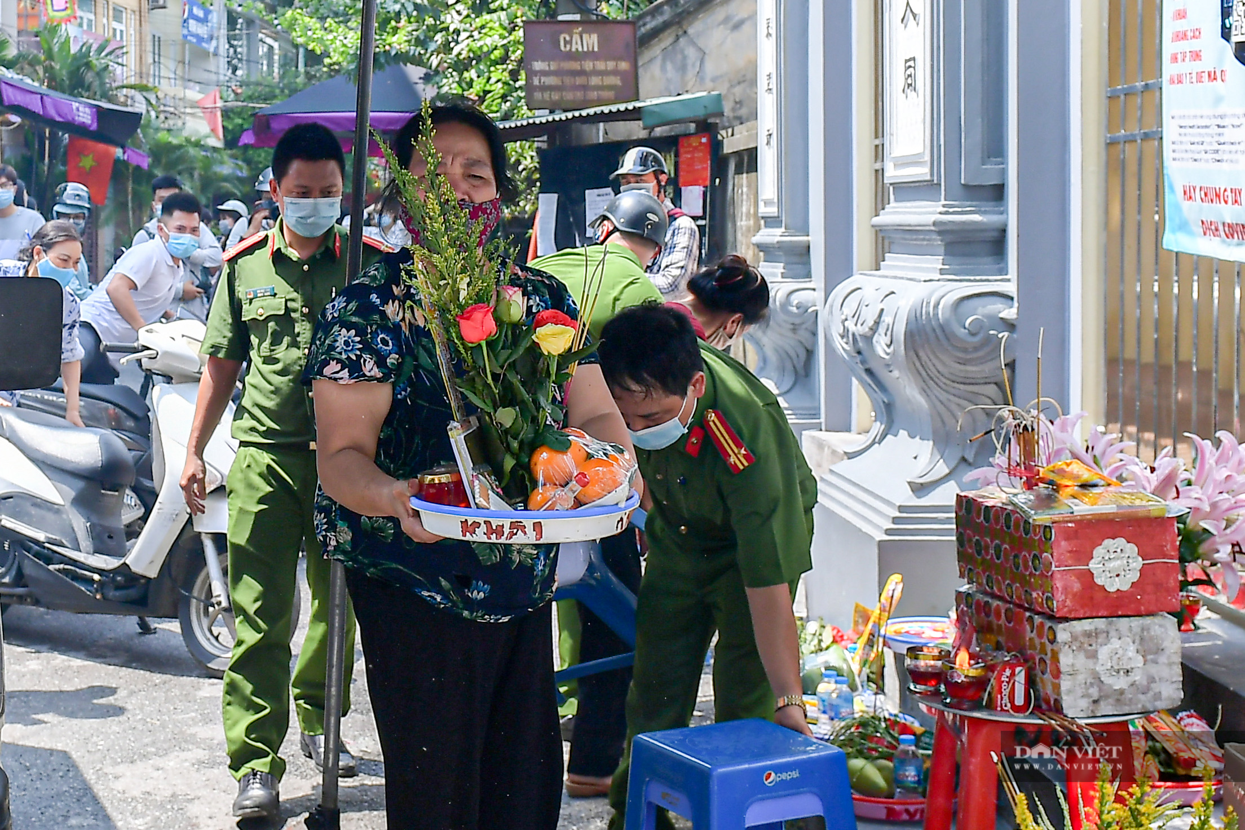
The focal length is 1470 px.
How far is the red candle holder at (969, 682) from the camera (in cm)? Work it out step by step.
Edge pixels: (976, 661), (976, 709)
Physical span ≈ 9.9 cm
Apparent span = 709 - 661 = 48 px
Depth = focal length × physical span / apparent span = 1470 × 9.9 / 48 = 303.2 cm
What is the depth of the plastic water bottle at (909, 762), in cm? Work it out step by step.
Edge pixels: (908, 734), (909, 798)
Physical span ≈ 17.3 cm
Apparent span = √((909 - 908)² + (798 - 734)²) = 64 px
Depth = focal length × physical span / apparent span = 1470 × 17.3 / 64 = 397.4 cm
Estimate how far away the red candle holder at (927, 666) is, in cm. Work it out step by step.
Edge pixels: (927, 645), (927, 694)
Physical span ≈ 10.5 cm
Apparent span = 694 - 645 = 49 px
Depth = focal length × physical span / apparent span = 1470 × 10.5 / 49 = 315.0 cm
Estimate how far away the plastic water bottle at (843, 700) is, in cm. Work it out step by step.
Edge pixels: (843, 676), (841, 719)
Physical span ≈ 13.1 cm
Apparent span = √((843 - 841)² + (719 - 676)²) = 43 px
Depth = focal length × physical span / apparent span = 1470 × 13.1 / 43 = 447.8 cm
